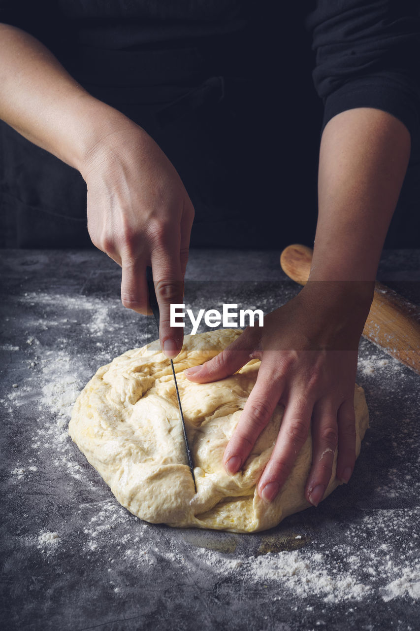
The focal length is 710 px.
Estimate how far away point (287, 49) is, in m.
0.778
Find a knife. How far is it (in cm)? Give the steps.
Pixel: (157, 322)
Edges: (147, 267), (195, 488)
Span in the image = sqrt((195 - 147)**2 + (488 - 267)**2) = 226 px
Actual span ~ 17.0 cm
Depth = focal length * actual span / span in the image = 710 * 17.0 / 226 = 53.4 cm
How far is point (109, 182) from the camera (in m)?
0.523
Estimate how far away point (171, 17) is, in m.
0.715
